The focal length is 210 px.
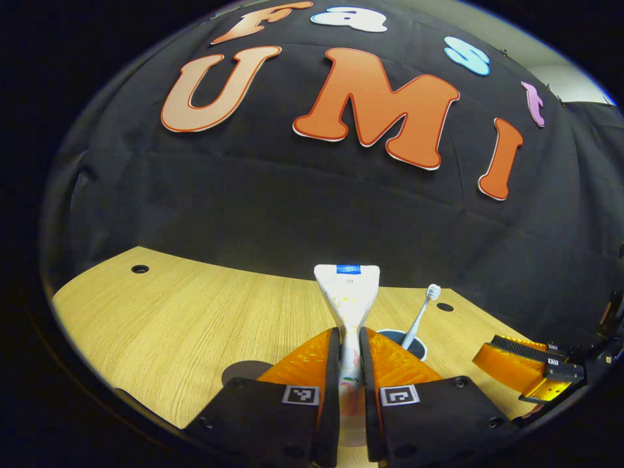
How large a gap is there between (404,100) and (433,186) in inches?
10.89

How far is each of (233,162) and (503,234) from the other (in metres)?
0.938

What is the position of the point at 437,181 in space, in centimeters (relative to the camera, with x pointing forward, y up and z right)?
(46.4, 16.8, 33.1)

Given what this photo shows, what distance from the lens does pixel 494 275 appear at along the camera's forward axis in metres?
0.590

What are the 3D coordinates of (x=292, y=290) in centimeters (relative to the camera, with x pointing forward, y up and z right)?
(51.9, -16.7, -5.4)

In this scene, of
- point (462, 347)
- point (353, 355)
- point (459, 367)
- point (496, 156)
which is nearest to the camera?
point (353, 355)

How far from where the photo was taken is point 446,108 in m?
0.366

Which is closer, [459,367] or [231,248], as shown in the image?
[459,367]

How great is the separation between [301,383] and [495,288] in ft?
3.111

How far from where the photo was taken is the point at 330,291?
0.133 m

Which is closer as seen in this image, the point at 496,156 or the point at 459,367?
the point at 459,367

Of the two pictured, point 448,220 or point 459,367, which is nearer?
point 459,367

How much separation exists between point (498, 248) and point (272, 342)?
84.3 cm

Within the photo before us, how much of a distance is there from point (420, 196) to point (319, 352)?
20.49 inches

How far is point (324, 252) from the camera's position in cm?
54.7

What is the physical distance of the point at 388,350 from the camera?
88mm

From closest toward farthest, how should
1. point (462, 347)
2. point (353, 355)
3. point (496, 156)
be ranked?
1. point (353, 355)
2. point (462, 347)
3. point (496, 156)

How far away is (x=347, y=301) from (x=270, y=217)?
404 mm

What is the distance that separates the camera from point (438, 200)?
48.8 cm

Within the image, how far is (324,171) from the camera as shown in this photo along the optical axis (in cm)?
45.5

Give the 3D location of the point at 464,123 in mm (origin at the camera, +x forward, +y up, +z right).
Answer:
(382, 369, 411)

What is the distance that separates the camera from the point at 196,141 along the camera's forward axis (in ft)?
1.316

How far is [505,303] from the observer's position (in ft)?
1.779
